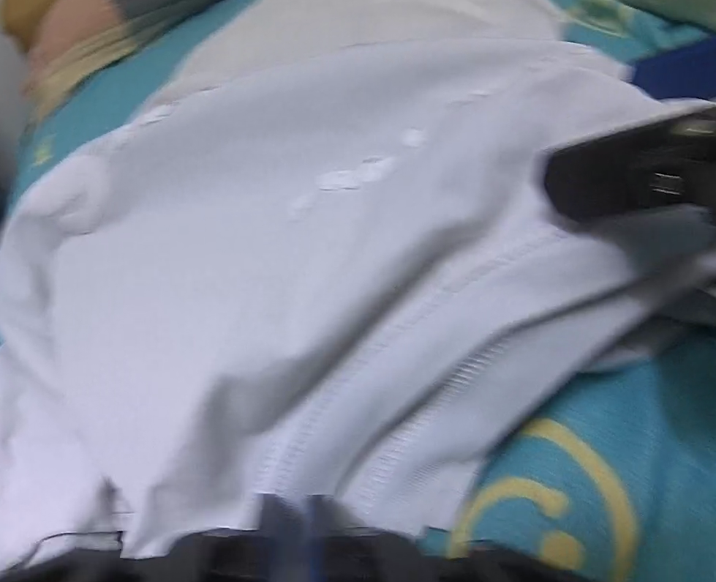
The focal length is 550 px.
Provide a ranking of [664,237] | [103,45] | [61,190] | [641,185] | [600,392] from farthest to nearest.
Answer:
1. [103,45]
2. [61,190]
3. [600,392]
4. [664,237]
5. [641,185]

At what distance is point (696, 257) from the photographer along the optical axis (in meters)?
0.132

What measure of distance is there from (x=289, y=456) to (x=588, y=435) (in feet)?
0.294

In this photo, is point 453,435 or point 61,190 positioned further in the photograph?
point 61,190

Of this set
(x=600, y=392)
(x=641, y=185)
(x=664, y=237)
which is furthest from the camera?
(x=600, y=392)

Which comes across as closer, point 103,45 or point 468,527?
point 468,527

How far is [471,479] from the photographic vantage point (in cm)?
15.0

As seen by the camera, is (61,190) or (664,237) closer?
(664,237)

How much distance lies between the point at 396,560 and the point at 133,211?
190mm

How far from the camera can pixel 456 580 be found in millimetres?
83

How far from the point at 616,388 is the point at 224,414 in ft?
0.398

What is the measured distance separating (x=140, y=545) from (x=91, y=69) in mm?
614

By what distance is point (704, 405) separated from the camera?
5.65 inches

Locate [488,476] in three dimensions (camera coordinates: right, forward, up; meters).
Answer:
(0.039, 0.150, -0.053)

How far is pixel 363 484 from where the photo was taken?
0.150 metres

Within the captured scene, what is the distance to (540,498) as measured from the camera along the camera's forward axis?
0.140m

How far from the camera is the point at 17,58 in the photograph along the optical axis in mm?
891

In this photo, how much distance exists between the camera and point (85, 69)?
0.566m

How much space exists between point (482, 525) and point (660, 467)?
57 millimetres

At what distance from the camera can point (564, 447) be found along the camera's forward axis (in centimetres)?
14.9

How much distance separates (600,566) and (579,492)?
23mm

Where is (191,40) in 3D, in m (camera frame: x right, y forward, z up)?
(-0.171, 0.531, 0.280)

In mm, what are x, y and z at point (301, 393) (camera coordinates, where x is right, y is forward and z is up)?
(-16, 155, -30)
